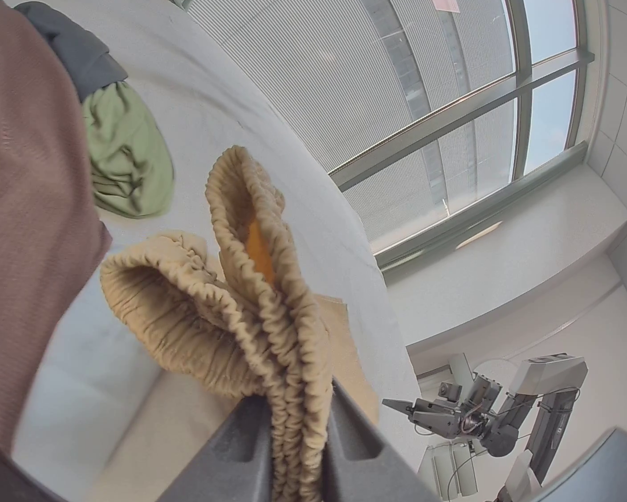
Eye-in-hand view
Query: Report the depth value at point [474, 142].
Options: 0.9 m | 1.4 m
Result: 1.4 m
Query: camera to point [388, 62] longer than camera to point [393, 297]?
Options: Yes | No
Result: No
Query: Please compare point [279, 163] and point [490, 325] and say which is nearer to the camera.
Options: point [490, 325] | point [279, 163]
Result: point [279, 163]
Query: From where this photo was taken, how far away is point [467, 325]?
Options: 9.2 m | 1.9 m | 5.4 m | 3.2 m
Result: 1.9 m
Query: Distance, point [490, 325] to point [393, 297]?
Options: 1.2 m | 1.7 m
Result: 1.2 m
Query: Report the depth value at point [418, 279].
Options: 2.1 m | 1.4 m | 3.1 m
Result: 2.1 m
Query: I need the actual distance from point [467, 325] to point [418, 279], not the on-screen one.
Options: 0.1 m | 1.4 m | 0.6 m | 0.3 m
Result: 0.6 m
